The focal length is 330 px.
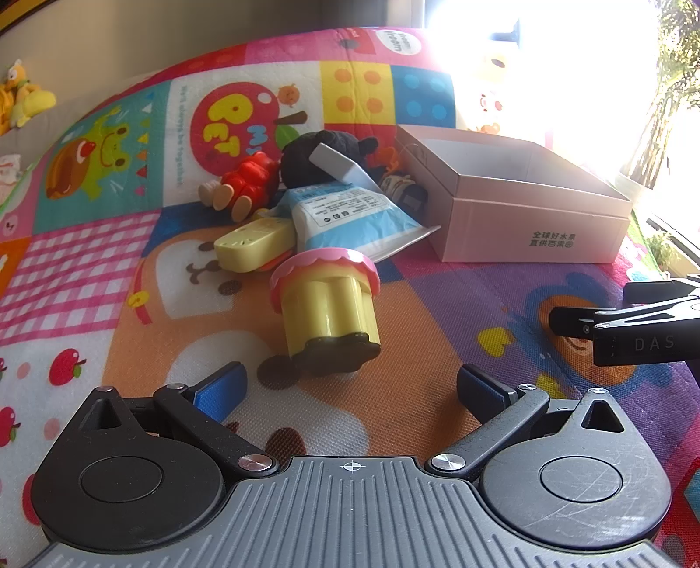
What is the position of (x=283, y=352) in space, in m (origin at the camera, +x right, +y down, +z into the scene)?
(-0.035, 0.033, 0.164)

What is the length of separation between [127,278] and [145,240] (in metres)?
0.060

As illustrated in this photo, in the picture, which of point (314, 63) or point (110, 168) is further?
point (314, 63)

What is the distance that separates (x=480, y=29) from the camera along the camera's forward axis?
2005mm

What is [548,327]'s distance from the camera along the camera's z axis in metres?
0.181

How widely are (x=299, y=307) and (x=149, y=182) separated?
299 mm

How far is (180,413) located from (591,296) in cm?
27.2

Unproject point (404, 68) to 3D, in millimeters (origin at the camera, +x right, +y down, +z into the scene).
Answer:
(76, -309, 380)

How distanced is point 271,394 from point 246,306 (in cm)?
6.7

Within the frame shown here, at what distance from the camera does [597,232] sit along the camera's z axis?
0.733 feet

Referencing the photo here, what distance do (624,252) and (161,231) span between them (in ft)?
1.596

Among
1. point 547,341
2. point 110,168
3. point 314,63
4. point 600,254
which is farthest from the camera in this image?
point 314,63

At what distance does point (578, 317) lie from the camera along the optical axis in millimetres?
147

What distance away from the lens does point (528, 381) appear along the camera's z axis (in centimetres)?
14.4

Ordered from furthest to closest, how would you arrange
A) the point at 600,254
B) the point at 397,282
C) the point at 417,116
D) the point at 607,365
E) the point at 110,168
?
the point at 417,116 → the point at 110,168 → the point at 600,254 → the point at 397,282 → the point at 607,365

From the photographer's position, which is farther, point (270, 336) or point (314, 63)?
point (314, 63)

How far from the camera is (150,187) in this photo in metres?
0.309

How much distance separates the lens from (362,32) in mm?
384

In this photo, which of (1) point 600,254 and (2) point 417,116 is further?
(2) point 417,116

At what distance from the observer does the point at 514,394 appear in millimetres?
95

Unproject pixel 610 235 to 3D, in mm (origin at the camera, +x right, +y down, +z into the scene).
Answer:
(237, -48, 227)

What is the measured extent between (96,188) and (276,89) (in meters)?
0.251

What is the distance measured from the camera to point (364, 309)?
0.458 ft
